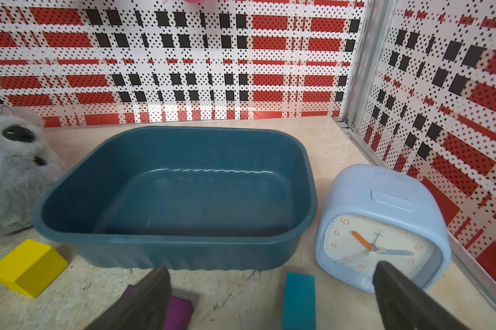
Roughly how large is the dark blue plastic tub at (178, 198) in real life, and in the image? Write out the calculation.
Real span ≈ 24.1 cm
Opposite edges: (46, 194), (316, 201)
Span in the image = √((316 - 46)² + (201 - 194)²) = 270 px
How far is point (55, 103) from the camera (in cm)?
43.3
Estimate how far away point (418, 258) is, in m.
0.162
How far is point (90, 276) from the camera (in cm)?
19.9
